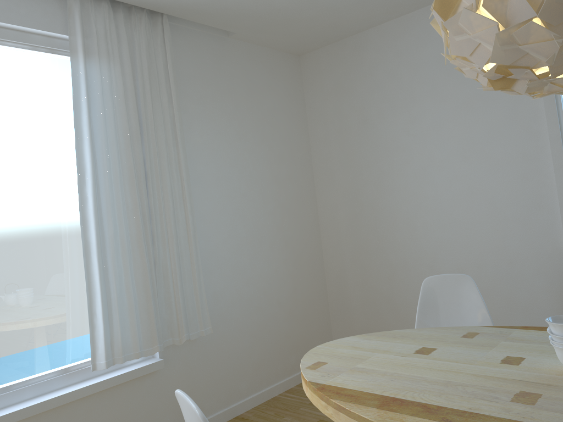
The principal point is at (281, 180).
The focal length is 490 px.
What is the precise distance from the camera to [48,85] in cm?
274

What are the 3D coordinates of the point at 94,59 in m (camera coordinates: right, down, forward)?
(-1.07, -0.70, 2.80)

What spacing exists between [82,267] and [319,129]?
226cm

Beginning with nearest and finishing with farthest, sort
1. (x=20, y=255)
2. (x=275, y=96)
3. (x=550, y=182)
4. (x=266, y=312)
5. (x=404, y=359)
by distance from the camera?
(x=404, y=359)
(x=20, y=255)
(x=550, y=182)
(x=266, y=312)
(x=275, y=96)

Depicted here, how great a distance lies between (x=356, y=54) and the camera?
3.94m

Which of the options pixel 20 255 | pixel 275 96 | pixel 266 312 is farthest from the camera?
pixel 275 96

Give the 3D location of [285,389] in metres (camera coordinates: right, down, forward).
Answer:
(0.03, 1.57, 3.66)

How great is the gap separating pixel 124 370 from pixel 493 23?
254 centimetres

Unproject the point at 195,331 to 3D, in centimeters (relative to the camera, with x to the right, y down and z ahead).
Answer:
(-54, 94, 303)

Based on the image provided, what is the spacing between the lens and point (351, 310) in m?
4.03

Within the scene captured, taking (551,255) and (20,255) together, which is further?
(551,255)

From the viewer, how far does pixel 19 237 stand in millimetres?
2527

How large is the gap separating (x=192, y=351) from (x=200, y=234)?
745 mm

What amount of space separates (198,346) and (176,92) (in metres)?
1.66

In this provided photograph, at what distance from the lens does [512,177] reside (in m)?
3.17

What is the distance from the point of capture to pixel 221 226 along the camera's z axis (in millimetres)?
3418

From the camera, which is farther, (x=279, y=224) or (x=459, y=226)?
(x=279, y=224)

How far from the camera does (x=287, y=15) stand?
341 centimetres

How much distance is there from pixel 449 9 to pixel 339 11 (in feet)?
7.00

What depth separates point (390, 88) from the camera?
3.74 meters

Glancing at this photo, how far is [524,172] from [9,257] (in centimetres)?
305

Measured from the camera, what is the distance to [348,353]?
200 centimetres

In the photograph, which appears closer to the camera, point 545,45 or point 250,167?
point 545,45
